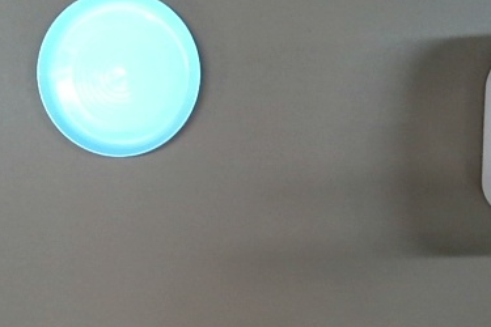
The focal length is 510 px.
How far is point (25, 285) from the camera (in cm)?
62.7
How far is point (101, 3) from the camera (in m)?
0.567
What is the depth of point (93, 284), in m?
0.626
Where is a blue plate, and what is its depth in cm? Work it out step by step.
Pixel: (121, 73)
Endpoints: (37, 73), (200, 73)
Size in the image = 200 - 37 = 163 px
Real size: about 18.5 cm
Distance from the camera = focal length * real size / size in the image = 510 * 18.5 / 163 = 57.9 cm
